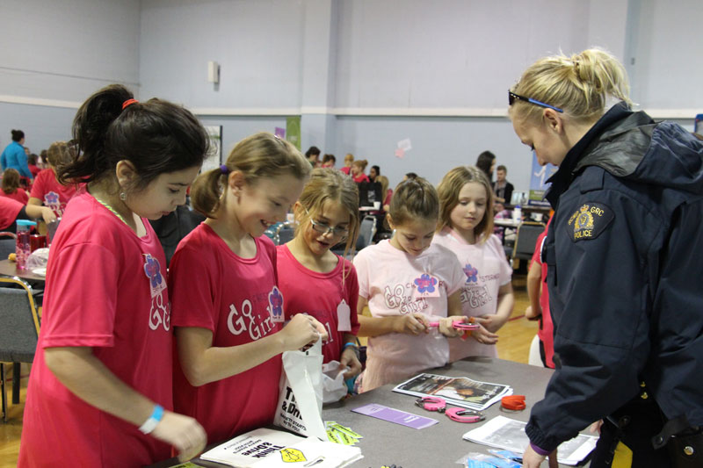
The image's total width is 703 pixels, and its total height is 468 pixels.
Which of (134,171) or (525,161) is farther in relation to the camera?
(525,161)

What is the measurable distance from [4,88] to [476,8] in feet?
30.4

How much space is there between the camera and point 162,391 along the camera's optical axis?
1314 mm

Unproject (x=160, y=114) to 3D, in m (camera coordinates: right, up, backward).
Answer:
(-0.38, 0.24, -1.23)

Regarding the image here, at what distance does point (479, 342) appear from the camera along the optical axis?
2520 millimetres

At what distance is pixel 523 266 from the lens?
29.2 feet

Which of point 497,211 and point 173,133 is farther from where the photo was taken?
point 497,211

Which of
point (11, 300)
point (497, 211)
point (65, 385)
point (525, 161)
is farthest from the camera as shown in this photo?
point (525, 161)

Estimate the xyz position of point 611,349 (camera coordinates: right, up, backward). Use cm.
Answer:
(46, -20, -110)

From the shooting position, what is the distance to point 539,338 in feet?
9.20

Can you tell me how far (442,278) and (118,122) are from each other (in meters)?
1.49

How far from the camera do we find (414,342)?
7.63 ft

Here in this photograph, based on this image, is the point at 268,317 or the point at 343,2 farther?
the point at 343,2

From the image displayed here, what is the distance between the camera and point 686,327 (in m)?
1.13

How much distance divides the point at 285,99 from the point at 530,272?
9.96 metres

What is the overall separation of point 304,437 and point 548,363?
144 centimetres

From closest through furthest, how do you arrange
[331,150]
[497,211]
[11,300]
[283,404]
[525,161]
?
[283,404]
[11,300]
[497,211]
[525,161]
[331,150]

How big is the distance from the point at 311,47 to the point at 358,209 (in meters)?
10.2

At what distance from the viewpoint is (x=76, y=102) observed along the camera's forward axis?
1336 centimetres

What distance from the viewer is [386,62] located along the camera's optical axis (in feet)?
36.6

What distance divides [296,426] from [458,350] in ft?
4.19

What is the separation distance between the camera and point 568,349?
44.9 inches

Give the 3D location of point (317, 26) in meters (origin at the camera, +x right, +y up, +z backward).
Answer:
(-0.63, 3.83, -11.48)
